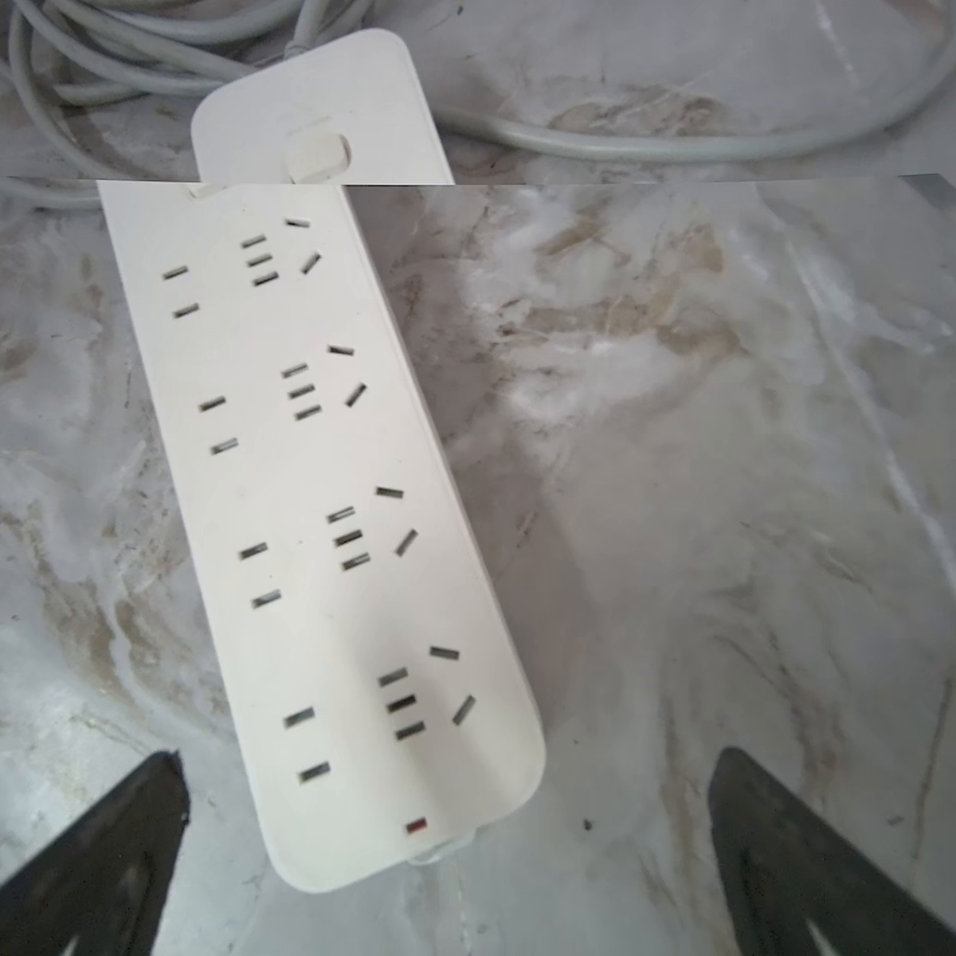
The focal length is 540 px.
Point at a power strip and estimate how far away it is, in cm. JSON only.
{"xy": [376, 685], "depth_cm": 12.3}
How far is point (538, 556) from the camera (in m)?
0.160
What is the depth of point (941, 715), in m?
0.138
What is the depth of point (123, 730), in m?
0.164
